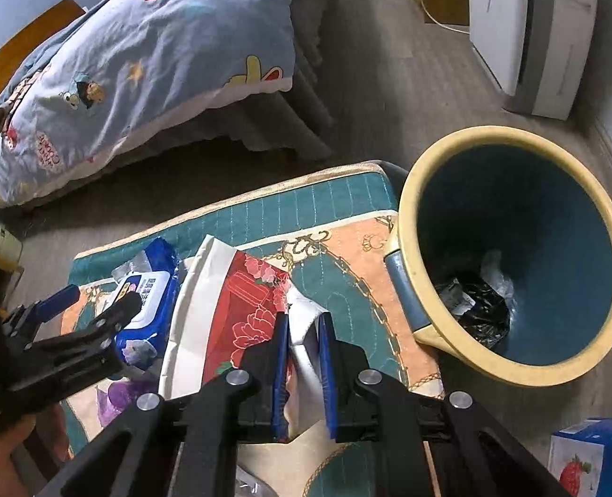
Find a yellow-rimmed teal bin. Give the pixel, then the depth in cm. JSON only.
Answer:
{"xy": [515, 255], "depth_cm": 36.3}

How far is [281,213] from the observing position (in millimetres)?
305

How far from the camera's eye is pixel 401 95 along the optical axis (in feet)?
2.248

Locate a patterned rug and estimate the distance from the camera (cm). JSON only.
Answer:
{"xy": [345, 246], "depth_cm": 26.8}

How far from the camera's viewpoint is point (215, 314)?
0.132 m

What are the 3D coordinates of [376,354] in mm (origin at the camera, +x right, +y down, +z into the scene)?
(58, 86, 219)

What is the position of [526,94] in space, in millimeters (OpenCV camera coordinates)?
(568, -401, 505)

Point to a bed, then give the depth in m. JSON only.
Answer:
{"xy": [137, 71], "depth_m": 0.364}

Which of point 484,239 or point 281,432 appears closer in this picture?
point 281,432

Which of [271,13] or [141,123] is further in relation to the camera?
[141,123]

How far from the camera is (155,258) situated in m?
0.293

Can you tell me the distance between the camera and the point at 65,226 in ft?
2.938

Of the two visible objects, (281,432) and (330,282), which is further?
(330,282)

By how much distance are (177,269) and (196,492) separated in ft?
0.896

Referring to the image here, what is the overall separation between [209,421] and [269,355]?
36 mm

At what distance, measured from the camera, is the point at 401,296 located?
217 mm

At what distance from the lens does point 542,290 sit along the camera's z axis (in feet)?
1.020

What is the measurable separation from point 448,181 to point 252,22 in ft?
0.990

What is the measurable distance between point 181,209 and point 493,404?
0.799 m

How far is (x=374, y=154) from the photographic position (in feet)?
2.013

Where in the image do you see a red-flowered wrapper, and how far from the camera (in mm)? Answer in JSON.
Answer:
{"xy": [232, 316], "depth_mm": 132}
